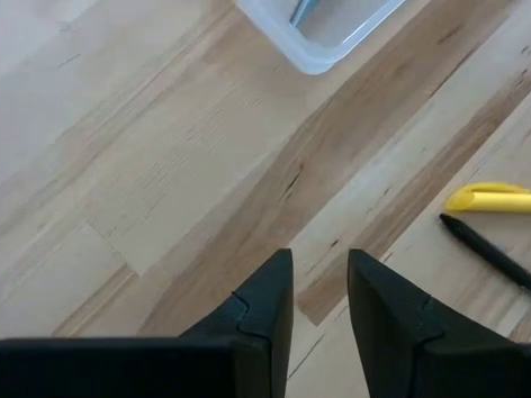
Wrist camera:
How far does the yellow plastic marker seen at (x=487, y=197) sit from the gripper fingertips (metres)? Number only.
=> 0.150
